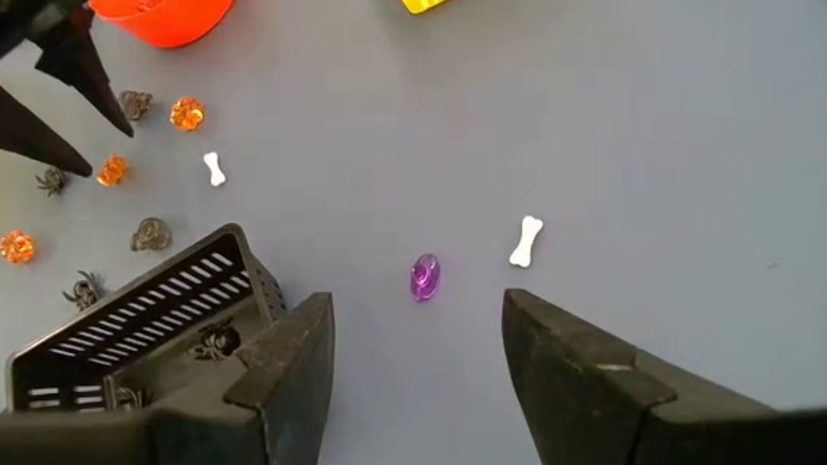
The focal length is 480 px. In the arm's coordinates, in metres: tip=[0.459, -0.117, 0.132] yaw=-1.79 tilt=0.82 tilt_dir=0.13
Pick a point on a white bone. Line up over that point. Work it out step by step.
White bone: pixel (531, 225)
Spot straight below the gripper: (490, 382)
Gap right in the picture ≈ 0.027 m
Gap up in the picture ≈ 0.072 m
Picture right, in the arm's axes = (cos(yaw), sin(yaw)) = (cos(-1.79), sin(-1.79)) = (-0.217, -0.976)
Picture up, in the arm's axes = (-sin(yaw), cos(yaw)) = (0.976, -0.217)
Move = gap right * picture right + gap up * picture up = 0.027 * (-0.217, -0.976) + 0.072 * (0.976, -0.217) = (0.064, -0.042) m
Target = tip + move = (0.459, -0.117) + (0.064, -0.042) = (0.523, -0.159) m
Length of the move = sqrt(0.064^2 + (-0.042)^2) = 0.077 m
Lined up before moving (within 0.02 m)? 0.077 >= 0.02, so no
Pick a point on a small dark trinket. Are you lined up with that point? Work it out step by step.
Small dark trinket: pixel (154, 233)
Spot straight below the gripper: (490, 382)
Gap right in the picture ≈ -0.200 m
Gap up in the picture ≈ 0.097 m
Picture right, in the arm's axes = (cos(yaw), sin(yaw)) = (cos(-1.79), sin(-1.79)) = (-0.217, -0.976)
Picture up, in the arm's axes = (-sin(yaw), cos(yaw)) = (0.976, -0.217)
Move = gap right * picture right + gap up * picture up = -0.200 * (-0.217, -0.976) + 0.097 * (0.976, -0.217) = (0.138, 0.174) m
Target = tip + move = (0.459, -0.117) + (0.138, 0.174) = (0.597, 0.057) m
Length of the move = sqrt(0.138^2 + 0.174^2) = 0.222 m
Lined up (within 0.02 m)? 0.222 >= 0.02, so no
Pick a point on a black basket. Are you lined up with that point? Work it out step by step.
Black basket: pixel (213, 285)
Spot straight below the gripper: (490, 382)
Gap right in the picture ≈ -0.139 m
Gap up in the picture ≈ 0.053 m
Picture right, in the arm's axes = (cos(yaw), sin(yaw)) = (cos(-1.79), sin(-1.79)) = (-0.217, -0.976)
Picture up, in the arm's axes = (-sin(yaw), cos(yaw)) = (0.976, -0.217)
Move = gap right * picture right + gap up * picture up = -0.139 * (-0.217, -0.976) + 0.053 * (0.976, -0.217) = (0.082, 0.124) m
Target = tip + move = (0.459, -0.117) + (0.082, 0.124) = (0.541, 0.007) m
Length of the move = sqrt(0.082^2 + 0.124^2) = 0.149 m
Lined up (within 0.02 m)? 0.149 >= 0.02, so no
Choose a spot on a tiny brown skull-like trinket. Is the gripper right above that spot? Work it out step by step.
Tiny brown skull-like trinket: pixel (134, 100)
Spot straight below the gripper: (490, 382)
Gap right in the picture ≈ -0.237 m
Gap up in the picture ≈ 0.208 m
Picture right, in the arm's axes = (cos(yaw), sin(yaw)) = (cos(-1.79), sin(-1.79)) = (-0.217, -0.976)
Picture up, in the arm's axes = (-sin(yaw), cos(yaw)) = (0.976, -0.217)
Move = gap right * picture right + gap up * picture up = -0.237 * (-0.217, -0.976) + 0.208 * (0.976, -0.217) = (0.254, 0.186) m
Target = tip + move = (0.459, -0.117) + (0.254, 0.186) = (0.713, 0.069) m
Length of the move = sqrt(0.254^2 + 0.186^2) = 0.315 m
Lined up (within 0.02 m)? 0.315 >= 0.02, so no
